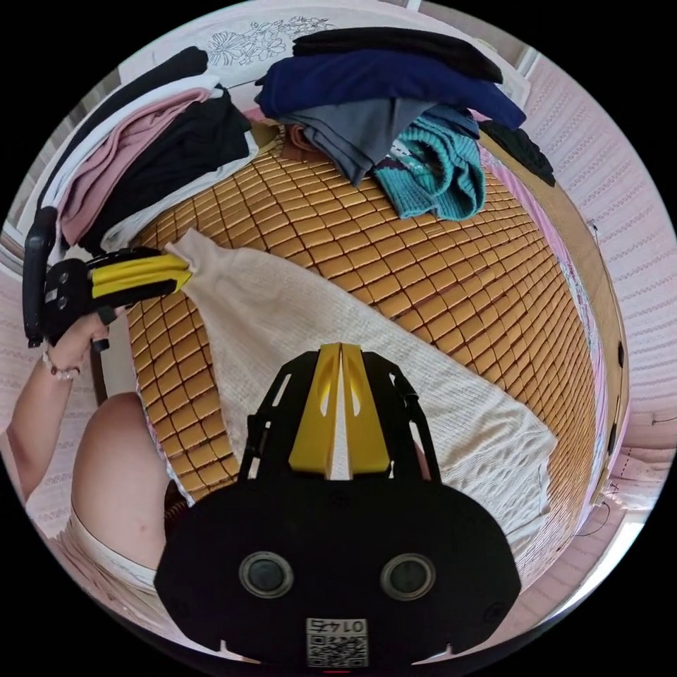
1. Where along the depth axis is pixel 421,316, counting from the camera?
8.5 in
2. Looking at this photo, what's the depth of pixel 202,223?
8.2 in
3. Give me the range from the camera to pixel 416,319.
8.4 in
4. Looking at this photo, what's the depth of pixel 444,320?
8.5 in
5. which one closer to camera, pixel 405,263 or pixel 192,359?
pixel 192,359
